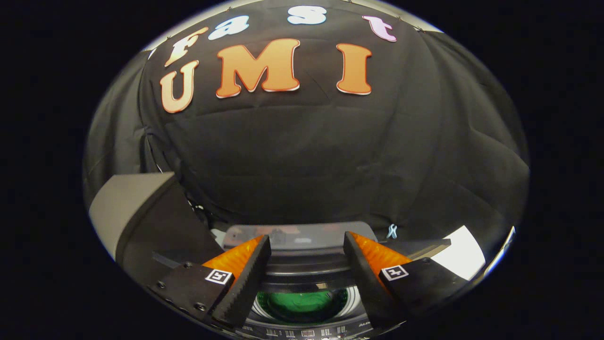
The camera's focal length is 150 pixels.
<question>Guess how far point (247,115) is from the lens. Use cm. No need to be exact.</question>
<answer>It's 64 cm away.</answer>
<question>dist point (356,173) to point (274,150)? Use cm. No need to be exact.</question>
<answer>Straight line: 46 cm.</answer>
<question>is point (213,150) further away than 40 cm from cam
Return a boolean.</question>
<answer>true</answer>
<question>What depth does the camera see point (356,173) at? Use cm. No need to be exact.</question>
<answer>Point (356,173) sits about 83 cm away.</answer>
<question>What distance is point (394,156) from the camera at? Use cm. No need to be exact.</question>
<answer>Looks like 77 cm.</answer>
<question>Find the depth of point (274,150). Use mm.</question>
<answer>Maybe 743 mm.</answer>
